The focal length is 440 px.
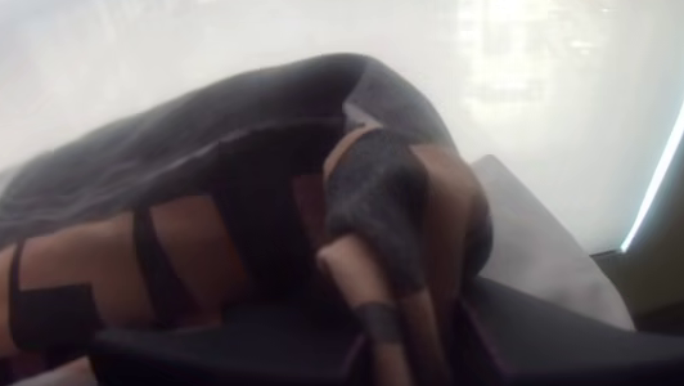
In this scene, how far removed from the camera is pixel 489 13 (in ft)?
1.157

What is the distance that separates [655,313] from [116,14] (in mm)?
1251

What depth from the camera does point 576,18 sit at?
34.7 cm

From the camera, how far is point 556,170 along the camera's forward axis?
20.20 inches

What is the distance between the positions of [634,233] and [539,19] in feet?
1.576

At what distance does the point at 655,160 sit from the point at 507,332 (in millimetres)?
599

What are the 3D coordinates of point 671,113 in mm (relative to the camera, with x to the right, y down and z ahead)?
(404, -94, 429)

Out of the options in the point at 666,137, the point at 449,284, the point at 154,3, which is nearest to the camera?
the point at 449,284

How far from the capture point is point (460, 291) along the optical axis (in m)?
0.079

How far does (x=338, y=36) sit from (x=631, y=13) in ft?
0.942

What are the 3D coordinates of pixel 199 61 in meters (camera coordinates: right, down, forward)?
(-0.141, -0.123, 0.399)

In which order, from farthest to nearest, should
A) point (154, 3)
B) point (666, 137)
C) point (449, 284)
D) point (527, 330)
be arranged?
point (666, 137)
point (154, 3)
point (449, 284)
point (527, 330)

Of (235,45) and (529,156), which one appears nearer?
(235,45)

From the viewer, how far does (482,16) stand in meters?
0.356

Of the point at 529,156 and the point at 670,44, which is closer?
the point at 670,44

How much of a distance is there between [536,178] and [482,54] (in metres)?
0.212

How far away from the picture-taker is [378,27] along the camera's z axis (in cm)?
37.1

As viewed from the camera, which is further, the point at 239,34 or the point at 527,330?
the point at 239,34

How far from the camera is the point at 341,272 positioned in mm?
70

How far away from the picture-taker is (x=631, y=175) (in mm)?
518

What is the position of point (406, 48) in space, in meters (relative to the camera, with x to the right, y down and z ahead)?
(0.057, -0.132, 0.385)

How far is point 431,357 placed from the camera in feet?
0.229

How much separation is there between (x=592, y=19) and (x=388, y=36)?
197 millimetres
